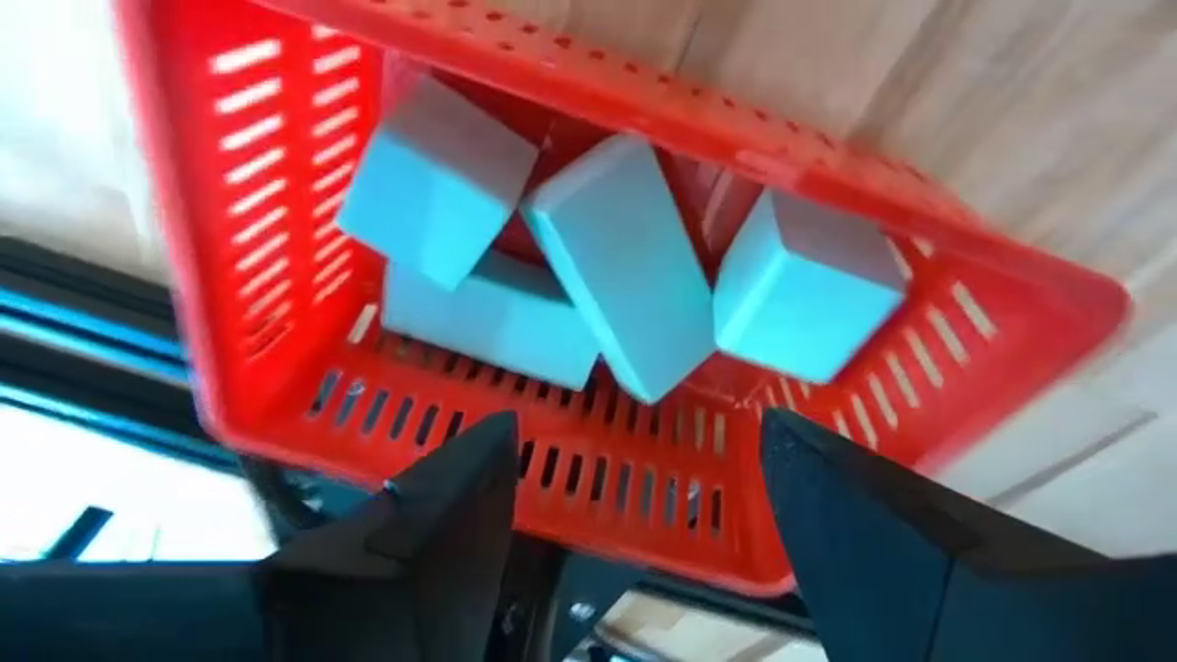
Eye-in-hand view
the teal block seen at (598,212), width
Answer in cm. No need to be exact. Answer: 3
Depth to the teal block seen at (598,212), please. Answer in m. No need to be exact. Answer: 0.13
